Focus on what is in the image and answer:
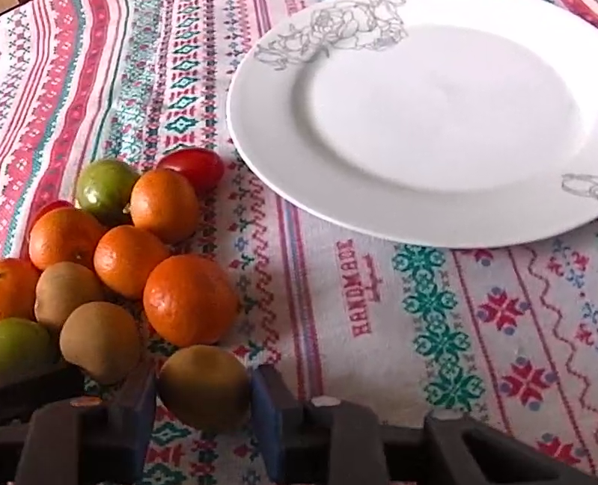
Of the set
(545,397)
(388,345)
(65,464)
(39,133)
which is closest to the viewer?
(65,464)

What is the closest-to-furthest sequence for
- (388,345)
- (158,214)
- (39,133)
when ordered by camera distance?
(388,345) → (158,214) → (39,133)

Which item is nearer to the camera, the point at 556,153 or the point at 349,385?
the point at 349,385

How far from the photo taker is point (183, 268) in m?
0.179

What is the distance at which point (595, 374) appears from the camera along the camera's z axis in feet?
0.525

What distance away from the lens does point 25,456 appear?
0.227ft

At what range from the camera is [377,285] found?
0.644 ft

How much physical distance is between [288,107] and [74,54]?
0.193 meters

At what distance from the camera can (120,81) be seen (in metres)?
0.315

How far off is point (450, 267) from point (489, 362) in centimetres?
4.0

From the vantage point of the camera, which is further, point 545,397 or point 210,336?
point 210,336

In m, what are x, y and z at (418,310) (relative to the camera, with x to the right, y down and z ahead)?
(0.041, 0.023, 0.188)

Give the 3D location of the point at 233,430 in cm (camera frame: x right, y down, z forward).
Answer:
(-1.9, 6.0, 16.9)

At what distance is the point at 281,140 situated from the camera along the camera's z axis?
0.786ft

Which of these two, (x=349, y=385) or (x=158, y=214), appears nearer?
(x=349, y=385)

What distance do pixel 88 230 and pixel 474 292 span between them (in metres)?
0.150

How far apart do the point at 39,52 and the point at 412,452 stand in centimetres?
39.5

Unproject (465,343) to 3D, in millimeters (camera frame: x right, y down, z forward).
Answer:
(56, 33, 177)

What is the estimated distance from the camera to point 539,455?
0.248ft

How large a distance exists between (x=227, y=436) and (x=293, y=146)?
126 millimetres

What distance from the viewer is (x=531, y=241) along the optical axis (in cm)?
18.1

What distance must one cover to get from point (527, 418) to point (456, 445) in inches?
3.60

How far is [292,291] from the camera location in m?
0.201
